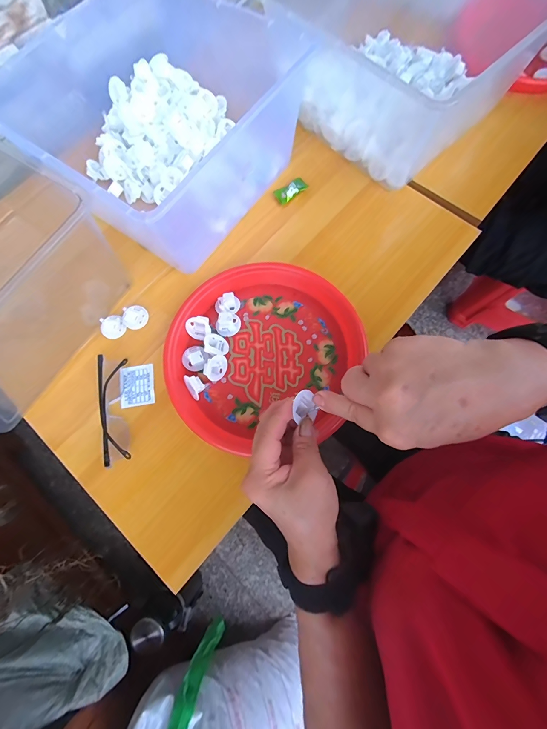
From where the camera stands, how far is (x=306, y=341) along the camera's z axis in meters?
0.398

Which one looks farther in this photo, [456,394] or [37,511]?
[37,511]

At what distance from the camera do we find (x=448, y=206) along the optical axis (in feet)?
1.481

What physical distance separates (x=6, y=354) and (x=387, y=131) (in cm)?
58.4

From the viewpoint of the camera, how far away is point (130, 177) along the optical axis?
1.493 ft

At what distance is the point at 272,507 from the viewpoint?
0.237 meters

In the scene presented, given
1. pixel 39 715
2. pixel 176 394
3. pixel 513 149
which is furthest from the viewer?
pixel 513 149

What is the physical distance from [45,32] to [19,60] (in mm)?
52

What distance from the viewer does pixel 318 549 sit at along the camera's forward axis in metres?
0.235

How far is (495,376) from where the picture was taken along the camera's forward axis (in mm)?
195

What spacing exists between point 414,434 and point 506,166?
0.707 m

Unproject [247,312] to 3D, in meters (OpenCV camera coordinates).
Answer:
(-0.035, -0.069, 0.412)

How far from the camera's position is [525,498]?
0.676 ft

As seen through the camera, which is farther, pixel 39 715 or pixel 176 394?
pixel 39 715

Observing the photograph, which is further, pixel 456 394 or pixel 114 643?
pixel 114 643

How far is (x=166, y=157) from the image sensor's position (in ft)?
1.498

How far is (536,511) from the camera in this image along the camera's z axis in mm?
196

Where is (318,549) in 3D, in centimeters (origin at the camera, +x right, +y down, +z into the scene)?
(3.4, 13.9, 23.5)

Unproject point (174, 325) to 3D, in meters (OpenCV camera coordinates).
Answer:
(-0.127, -0.050, 0.397)

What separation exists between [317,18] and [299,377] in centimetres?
71.1

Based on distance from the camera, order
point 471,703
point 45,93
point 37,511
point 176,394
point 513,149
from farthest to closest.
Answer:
point 37,511, point 513,149, point 45,93, point 176,394, point 471,703

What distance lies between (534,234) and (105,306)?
703 millimetres

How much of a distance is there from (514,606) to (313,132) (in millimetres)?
585
